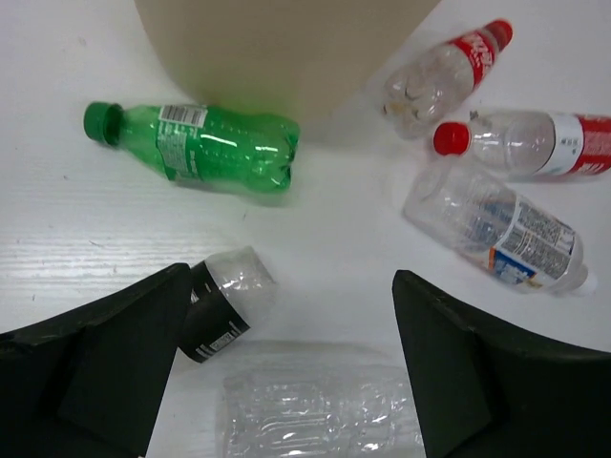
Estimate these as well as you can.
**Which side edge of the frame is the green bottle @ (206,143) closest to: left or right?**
left

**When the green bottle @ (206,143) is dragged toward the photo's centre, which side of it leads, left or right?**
right

